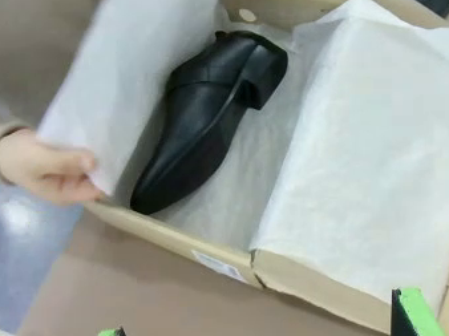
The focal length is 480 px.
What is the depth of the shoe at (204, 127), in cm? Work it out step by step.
Real size ≈ 9.1 cm
Endpoints: (165, 98), (229, 145)
Size in pixels = √((229 − 165)² + (145 − 98)²) = 79 px
Depth = focal length × real size ÷ size in pixels = 480 × 9.1 ÷ 79 = 55.3 cm
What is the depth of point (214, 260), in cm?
44.4
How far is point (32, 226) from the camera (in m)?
1.774
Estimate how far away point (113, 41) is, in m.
0.431
